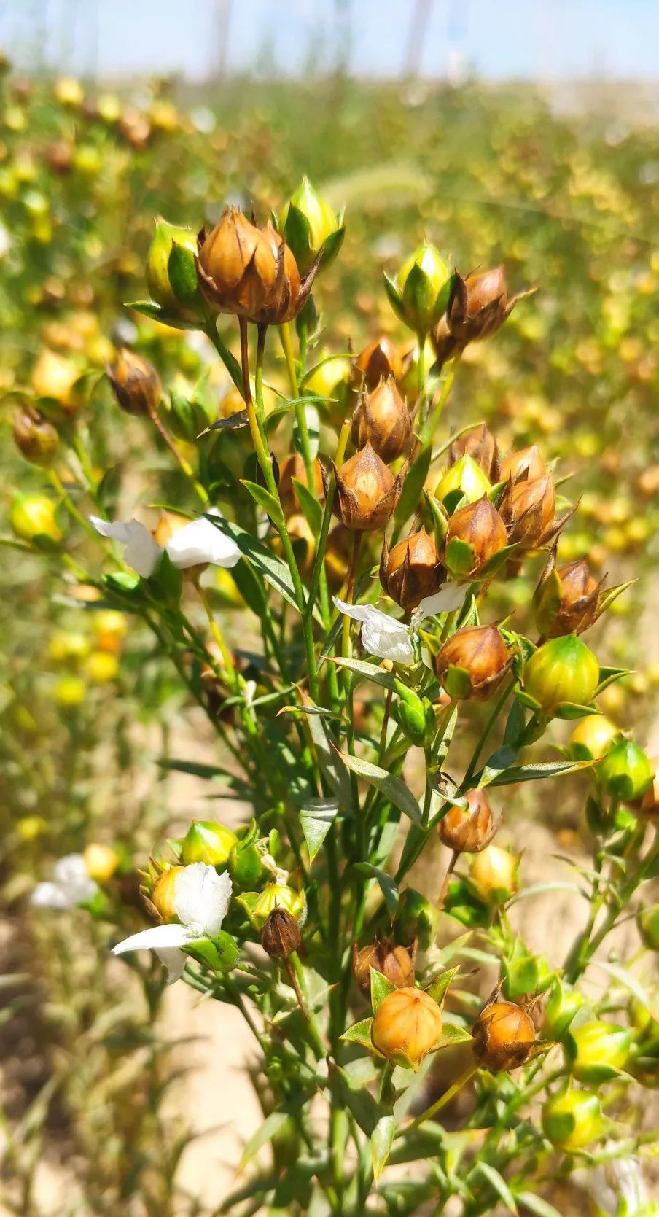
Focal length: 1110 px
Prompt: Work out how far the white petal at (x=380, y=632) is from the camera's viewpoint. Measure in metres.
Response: 0.082 m

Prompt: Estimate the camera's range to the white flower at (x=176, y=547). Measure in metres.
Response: 0.096 m

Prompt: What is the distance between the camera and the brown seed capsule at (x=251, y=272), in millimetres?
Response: 81 mm

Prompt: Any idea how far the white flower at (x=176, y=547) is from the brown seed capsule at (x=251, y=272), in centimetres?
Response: 2.5 cm

